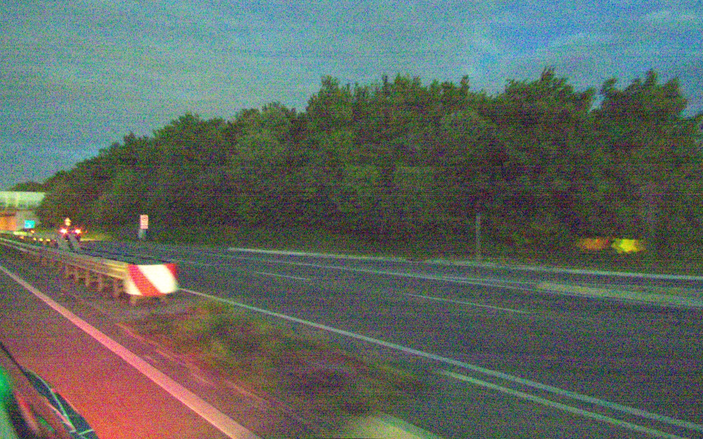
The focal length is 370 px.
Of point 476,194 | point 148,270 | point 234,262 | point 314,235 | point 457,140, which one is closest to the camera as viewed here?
point 148,270

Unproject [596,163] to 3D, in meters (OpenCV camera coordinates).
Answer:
(13.24, -2.80, 19.30)

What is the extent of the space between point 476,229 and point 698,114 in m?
17.8

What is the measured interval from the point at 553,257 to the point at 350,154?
683 inches

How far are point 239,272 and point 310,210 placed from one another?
669 inches

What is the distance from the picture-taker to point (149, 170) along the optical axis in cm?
5898

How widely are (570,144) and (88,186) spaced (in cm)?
8225

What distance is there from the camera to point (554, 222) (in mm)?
21495

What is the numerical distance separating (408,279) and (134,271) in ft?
25.1

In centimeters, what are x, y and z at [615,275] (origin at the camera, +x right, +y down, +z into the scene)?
(1160, 239, 1572)

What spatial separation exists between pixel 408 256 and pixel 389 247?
1794 mm

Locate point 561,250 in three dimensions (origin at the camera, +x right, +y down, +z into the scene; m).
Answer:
(12.49, 1.81, 21.19)

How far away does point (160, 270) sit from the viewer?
6.28 meters

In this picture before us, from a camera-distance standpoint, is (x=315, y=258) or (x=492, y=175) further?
(x=492, y=175)

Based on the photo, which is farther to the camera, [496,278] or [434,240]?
[434,240]

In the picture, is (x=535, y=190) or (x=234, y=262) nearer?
(x=234, y=262)

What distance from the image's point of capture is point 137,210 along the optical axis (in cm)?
5694

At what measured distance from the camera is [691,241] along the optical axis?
2218 centimetres

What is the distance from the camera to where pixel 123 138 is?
258 feet

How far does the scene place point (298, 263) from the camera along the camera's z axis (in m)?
16.8

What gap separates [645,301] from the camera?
8.34 m

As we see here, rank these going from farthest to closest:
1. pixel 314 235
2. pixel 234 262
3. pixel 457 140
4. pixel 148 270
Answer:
pixel 314 235, pixel 457 140, pixel 234 262, pixel 148 270

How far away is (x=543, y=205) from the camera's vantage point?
71.7 feet
